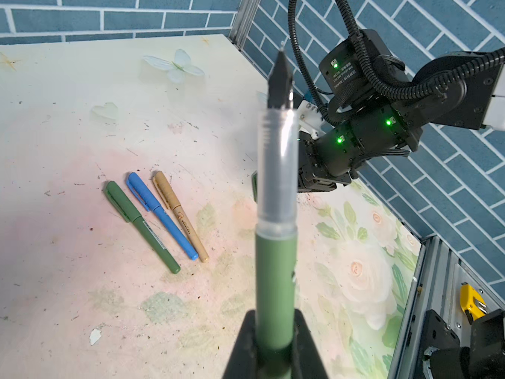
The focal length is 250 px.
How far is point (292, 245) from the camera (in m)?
0.068
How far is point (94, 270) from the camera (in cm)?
27.0
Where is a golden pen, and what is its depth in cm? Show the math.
Location: (162, 183)
Opposite edges: (155, 173), (205, 262)
Span in the image = sqrt((205 - 155)^2 + (262 - 173)^2) = 102 px
Physical span ≈ 13.3 cm
Depth = focal length * physical span / span in the image = 250 * 13.3 / 102 = 32.6 cm
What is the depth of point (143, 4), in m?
0.468
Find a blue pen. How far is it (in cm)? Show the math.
Location: (139, 189)
Opposite edges: (128, 175), (194, 259)
Span in the image = sqrt((194 - 128)^2 + (259 - 175)^2) = 107 px
Physical span ≈ 13.5 cm
Depth = focal length * physical span / span in the image = 250 * 13.5 / 107 = 31.5 cm
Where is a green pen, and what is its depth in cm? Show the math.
Location: (114, 193)
Opposite edges: (106, 184), (176, 273)
Span in the image = sqrt((176 - 106)^2 + (273 - 184)^2) = 113 px
Physical span ≈ 13.5 cm
Depth = focal length * physical span / span in the image = 250 * 13.5 / 113 = 29.9 cm
